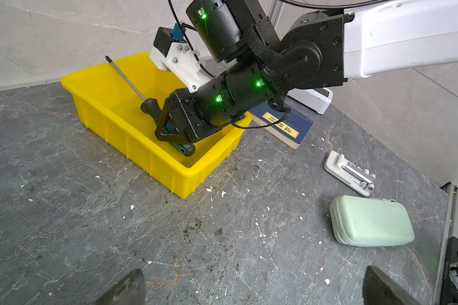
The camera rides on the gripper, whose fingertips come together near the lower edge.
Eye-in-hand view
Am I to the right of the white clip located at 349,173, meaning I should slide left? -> no
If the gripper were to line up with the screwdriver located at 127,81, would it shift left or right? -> left
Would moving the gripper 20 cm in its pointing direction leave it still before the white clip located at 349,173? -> yes
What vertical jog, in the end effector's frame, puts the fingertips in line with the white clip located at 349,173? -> 15.9 cm down
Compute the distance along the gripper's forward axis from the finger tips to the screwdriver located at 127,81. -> 35.3 cm
